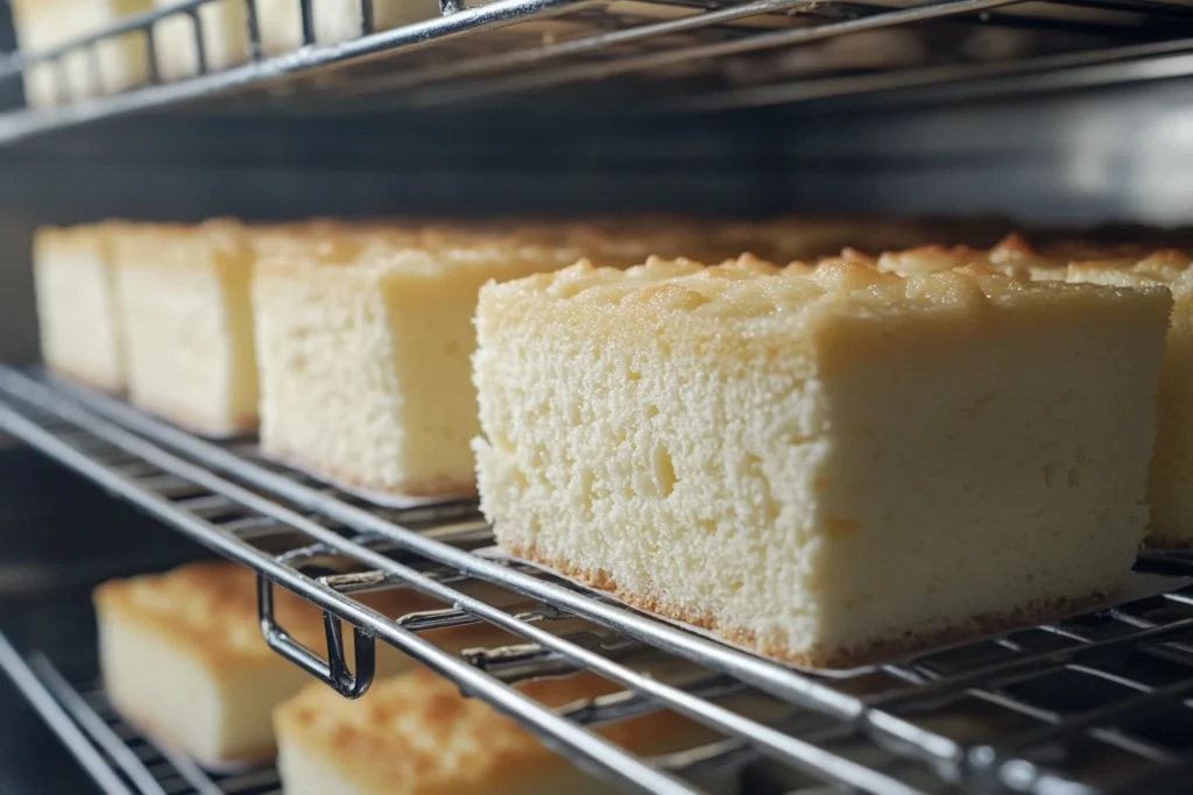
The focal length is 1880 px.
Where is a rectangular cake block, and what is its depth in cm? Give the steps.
Position in the image: (818, 447)
Edges: (485, 428), (1148, 456)
Apparent size = √((1148 − 485)² + (456 − 428)²) = 664 px
Real size ≈ 10.9 cm
Depth = focal length × real size ÷ apparent size = 1880 × 10.9 ÷ 664 = 30.9 cm
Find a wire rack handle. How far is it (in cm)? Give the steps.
Position in the image: (311, 658)
Edges: (256, 607), (373, 681)
Apparent size = √((373 − 256)² + (681 − 607)²) = 138 px
Real size ≈ 2.6 cm
Depth = focal length × real size ÷ apparent size = 1880 × 2.6 ÷ 138 = 35.4 cm
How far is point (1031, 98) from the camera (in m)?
0.541
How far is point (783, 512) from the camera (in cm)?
29.9
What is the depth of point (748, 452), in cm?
30.4
